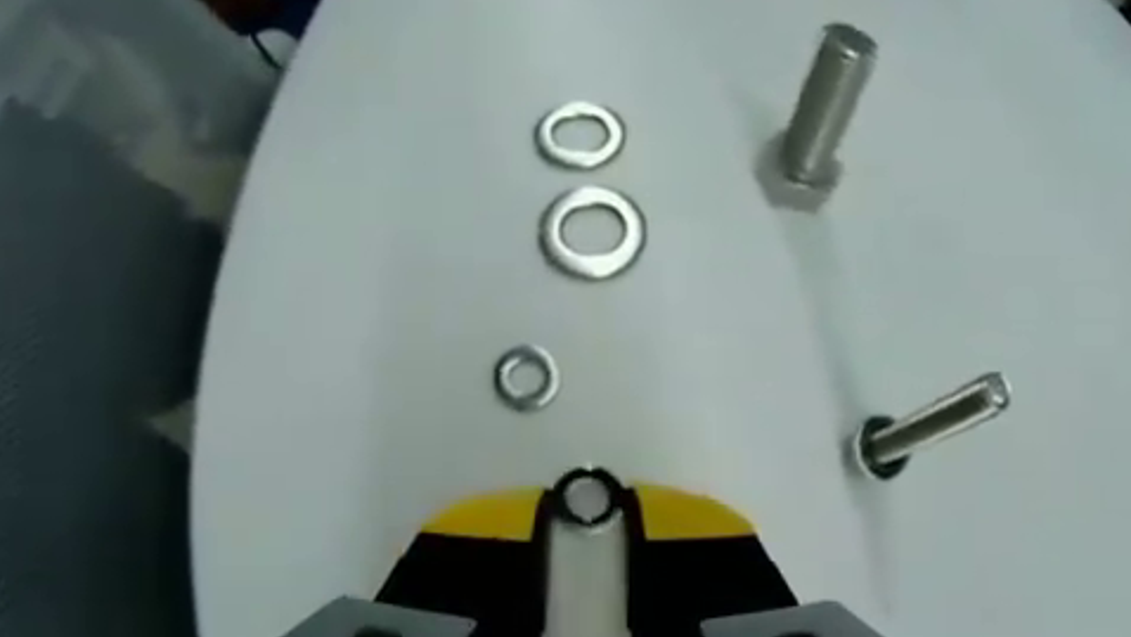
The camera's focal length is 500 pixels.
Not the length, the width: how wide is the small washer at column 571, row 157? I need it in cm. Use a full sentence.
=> For the small washer at column 571, row 157, the width is 3.4 centimetres.
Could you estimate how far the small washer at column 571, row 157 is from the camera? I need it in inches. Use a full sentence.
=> Measured from the camera, the small washer at column 571, row 157 is 7.3 inches away.
